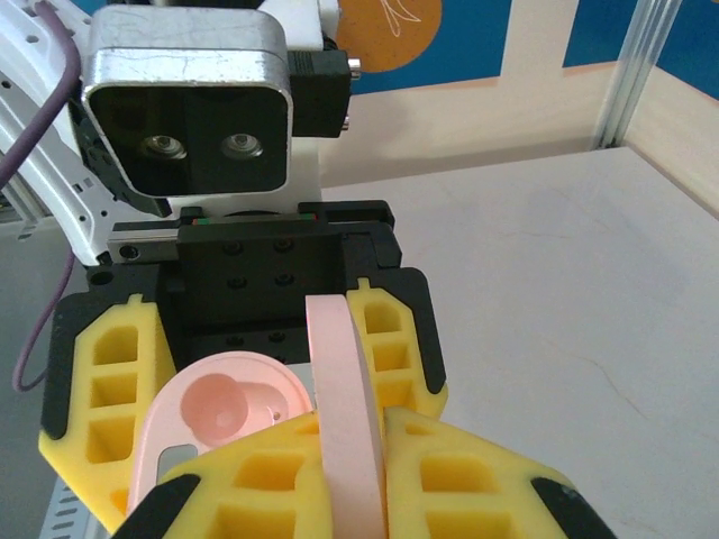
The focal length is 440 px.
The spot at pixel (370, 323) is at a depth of 134 mm.
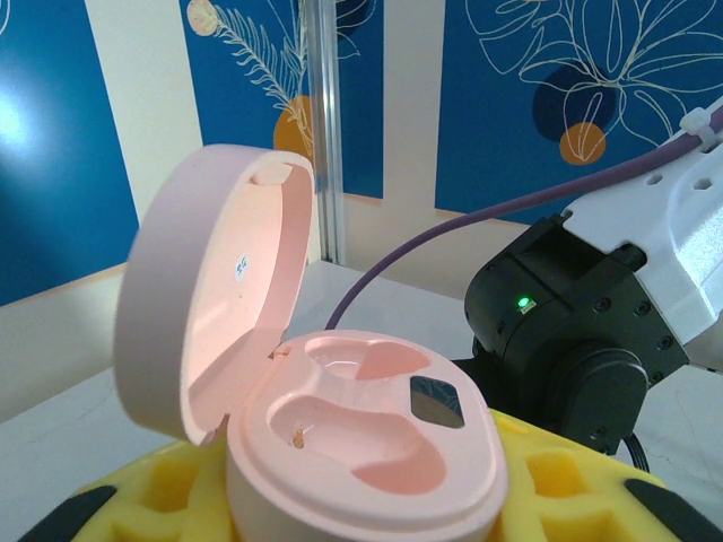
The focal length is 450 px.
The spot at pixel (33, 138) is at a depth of 496 mm.
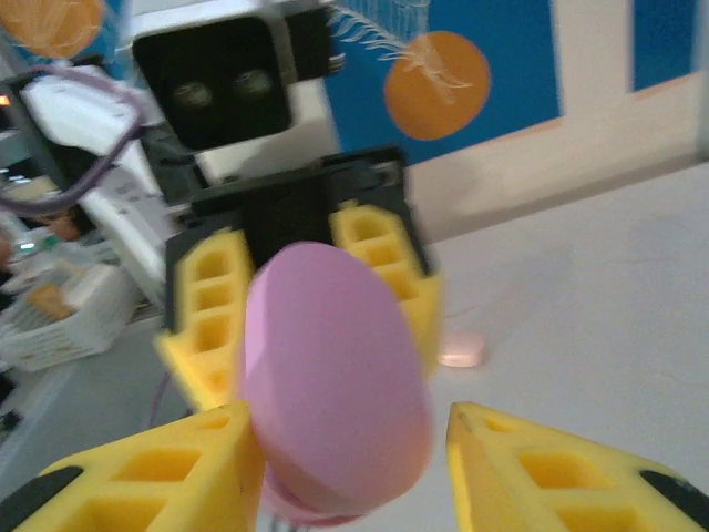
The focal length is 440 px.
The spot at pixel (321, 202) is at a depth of 161 mm.
